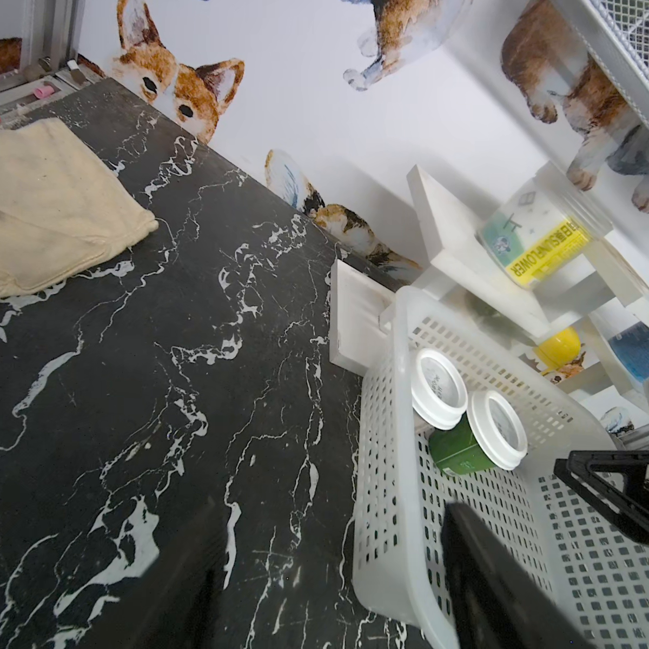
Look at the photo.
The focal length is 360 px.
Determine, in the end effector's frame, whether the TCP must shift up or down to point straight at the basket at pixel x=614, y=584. down
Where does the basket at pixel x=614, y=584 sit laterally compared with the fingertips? 27.9 centimeters right
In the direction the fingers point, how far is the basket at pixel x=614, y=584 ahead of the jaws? ~14.9 centimeters
